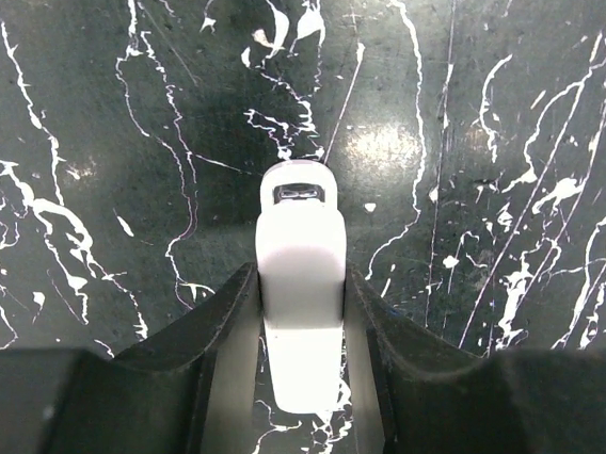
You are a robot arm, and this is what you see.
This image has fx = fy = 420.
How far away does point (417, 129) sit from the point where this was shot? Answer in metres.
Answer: approximately 0.159 m
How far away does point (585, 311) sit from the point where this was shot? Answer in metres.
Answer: approximately 0.209 m
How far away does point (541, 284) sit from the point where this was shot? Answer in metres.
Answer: approximately 0.199 m
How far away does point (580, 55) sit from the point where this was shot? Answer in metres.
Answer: approximately 0.148 m
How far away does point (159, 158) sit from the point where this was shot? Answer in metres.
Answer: approximately 0.161 m
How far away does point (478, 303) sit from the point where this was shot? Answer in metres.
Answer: approximately 0.203 m
